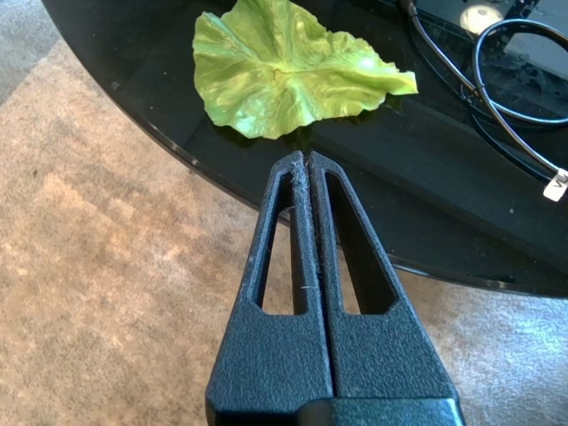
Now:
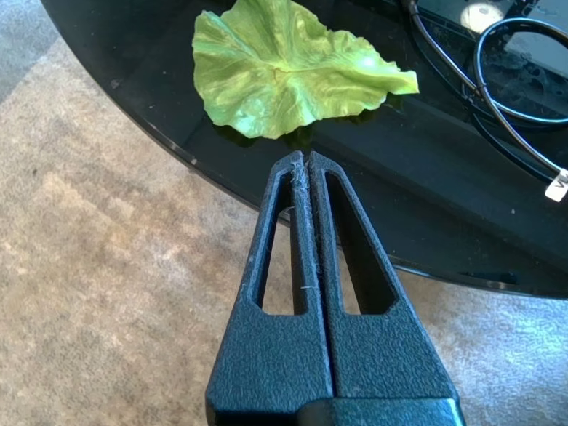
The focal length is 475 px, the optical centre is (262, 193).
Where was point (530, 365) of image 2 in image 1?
[530, 365]
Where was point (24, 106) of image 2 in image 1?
[24, 107]
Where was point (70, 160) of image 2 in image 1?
[71, 161]
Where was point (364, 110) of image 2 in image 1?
[363, 111]
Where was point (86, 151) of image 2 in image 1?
[87, 152]
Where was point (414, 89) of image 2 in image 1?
[413, 89]
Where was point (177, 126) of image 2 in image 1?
[178, 126]
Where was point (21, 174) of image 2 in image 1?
[22, 175]
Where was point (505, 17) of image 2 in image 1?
[503, 19]
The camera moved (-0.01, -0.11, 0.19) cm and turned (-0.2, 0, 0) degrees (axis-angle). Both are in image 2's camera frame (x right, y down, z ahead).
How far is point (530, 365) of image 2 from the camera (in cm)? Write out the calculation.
Match in image 1: (530, 365)
Lens distortion: small
Corrected for the turn = (530, 365) rotated by (0.2, 0, 0) degrees = (530, 363)
Parallax in y = 363 − 365 = -2 px, too small to triangulate
Depth ≈ 69.5 cm
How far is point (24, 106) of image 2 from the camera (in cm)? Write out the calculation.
Match in image 1: (24, 107)
Lens distortion: small
Corrected for the turn = (24, 107) rotated by (0.2, 0, 0) degrees = (24, 105)
Parallax in y = 105 − 106 = -1 px, too small to triangulate
Depth ≈ 84.5 cm
